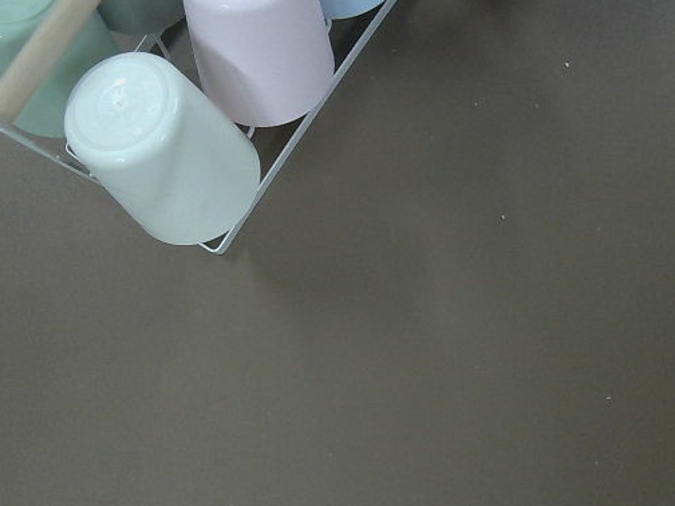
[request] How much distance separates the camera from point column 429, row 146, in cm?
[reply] 41.2 cm
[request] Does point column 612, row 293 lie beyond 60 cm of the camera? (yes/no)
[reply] no
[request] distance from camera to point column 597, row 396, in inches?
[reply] 15.2 in
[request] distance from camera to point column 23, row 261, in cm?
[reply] 42.4 cm
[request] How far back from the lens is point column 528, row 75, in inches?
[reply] 16.3 in
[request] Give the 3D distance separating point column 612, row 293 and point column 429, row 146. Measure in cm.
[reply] 14.8 cm
